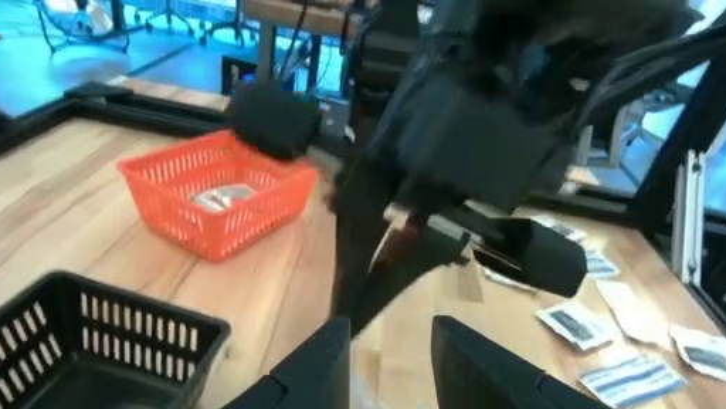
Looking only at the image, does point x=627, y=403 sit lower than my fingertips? Yes.
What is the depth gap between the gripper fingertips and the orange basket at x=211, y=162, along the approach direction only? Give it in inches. About 14.8 in.
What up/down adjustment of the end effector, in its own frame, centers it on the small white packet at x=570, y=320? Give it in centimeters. 13.2 cm down.
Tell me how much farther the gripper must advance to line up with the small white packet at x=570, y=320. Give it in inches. About 10.4 in.
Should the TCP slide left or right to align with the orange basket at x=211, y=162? Left.
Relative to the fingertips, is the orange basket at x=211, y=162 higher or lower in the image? Higher.
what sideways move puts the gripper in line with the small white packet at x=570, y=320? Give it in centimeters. 18.2 cm to the right.
